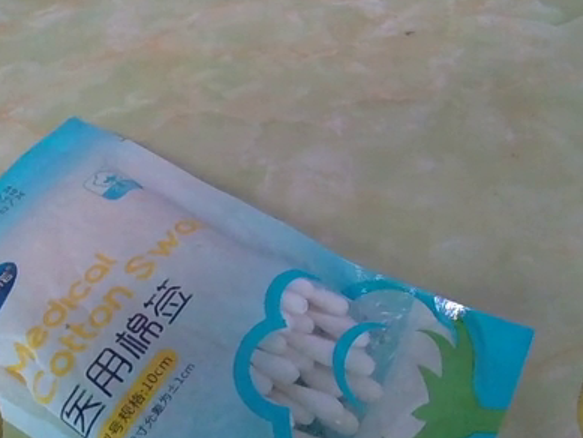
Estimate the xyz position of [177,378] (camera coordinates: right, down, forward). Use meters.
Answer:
(-0.027, 0.038, 0.142)

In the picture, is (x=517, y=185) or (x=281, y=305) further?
(x=517, y=185)

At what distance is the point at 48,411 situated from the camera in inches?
5.65

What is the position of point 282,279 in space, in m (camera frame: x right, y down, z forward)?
(-0.002, 0.016, 0.155)

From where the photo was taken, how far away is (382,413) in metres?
0.138

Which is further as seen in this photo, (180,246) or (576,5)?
(576,5)

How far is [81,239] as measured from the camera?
0.558 feet

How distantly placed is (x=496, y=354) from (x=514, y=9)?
17.4cm

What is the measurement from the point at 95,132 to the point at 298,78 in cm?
8.2

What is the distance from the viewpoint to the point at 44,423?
14.3 centimetres

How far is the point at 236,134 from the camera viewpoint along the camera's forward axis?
21.4 centimetres

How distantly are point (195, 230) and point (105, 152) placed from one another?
0.183ft

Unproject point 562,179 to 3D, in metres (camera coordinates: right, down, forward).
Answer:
(0.092, -0.014, 0.200)

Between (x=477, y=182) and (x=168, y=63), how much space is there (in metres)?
0.132

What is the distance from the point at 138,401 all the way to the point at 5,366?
40 mm

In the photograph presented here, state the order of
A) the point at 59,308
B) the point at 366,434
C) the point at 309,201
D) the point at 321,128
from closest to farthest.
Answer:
the point at 366,434
the point at 59,308
the point at 309,201
the point at 321,128

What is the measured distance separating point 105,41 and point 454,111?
5.94 inches

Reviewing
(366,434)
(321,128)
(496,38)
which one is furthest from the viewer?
(496,38)

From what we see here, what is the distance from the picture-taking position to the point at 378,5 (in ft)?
0.855

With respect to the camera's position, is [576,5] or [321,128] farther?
[576,5]

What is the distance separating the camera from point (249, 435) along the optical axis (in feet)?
0.437

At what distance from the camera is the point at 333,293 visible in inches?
6.09

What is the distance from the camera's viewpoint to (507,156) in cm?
20.6
